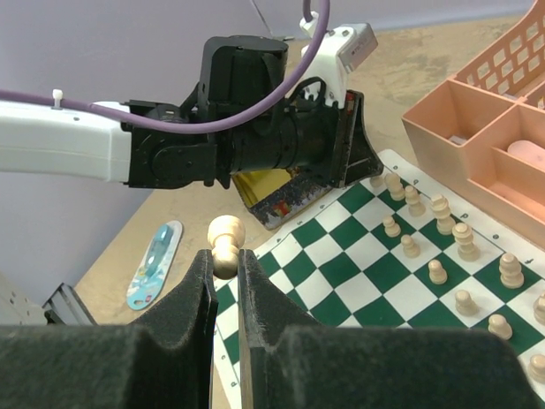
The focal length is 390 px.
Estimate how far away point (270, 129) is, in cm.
34.6
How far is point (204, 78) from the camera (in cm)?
32.6
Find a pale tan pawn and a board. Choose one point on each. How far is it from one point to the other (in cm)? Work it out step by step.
Pale tan pawn: at (227, 225), depth ≈ 15.6 cm
Board: at (339, 267), depth ≈ 44.0 cm
Difference in the image plane ≈ 13.7 cm
Depth difference = 44.0 − 15.6 = 28.4 cm
Distance = √(difference in the image plane² + depth difference²) = √(13.7² + 28.4²) = 31.5 cm
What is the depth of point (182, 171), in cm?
33.1
